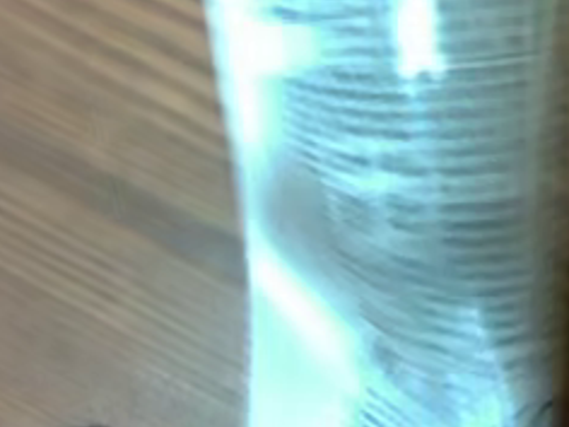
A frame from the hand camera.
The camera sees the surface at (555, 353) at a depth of 0.137 metres.
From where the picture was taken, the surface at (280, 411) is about 0.165 metres away.
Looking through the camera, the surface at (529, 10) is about 0.111 metres away.
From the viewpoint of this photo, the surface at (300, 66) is 0.125 metres away.
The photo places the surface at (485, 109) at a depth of 0.117 metres.
